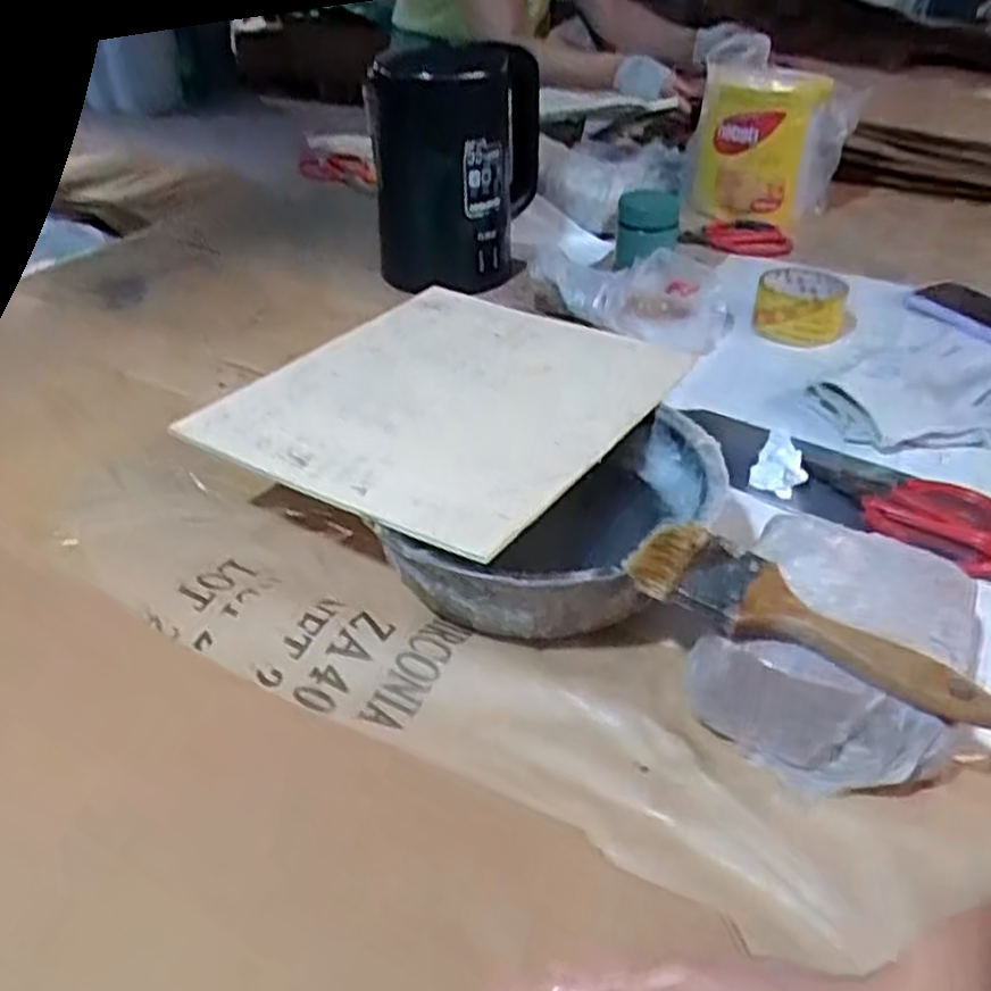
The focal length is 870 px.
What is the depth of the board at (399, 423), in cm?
59.7
